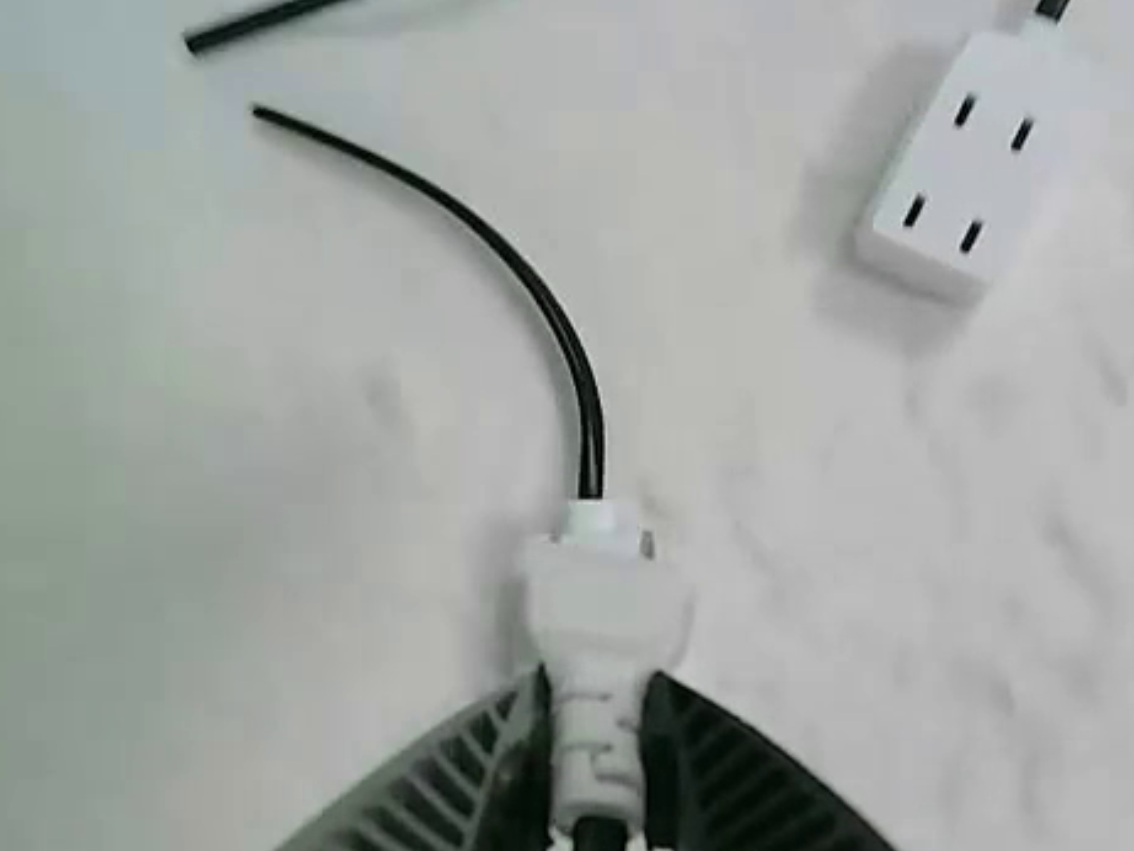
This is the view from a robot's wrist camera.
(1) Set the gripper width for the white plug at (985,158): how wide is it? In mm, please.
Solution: approximately 32 mm
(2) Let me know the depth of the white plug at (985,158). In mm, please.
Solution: approximately 228 mm
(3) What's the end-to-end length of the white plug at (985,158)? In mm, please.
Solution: approximately 59 mm
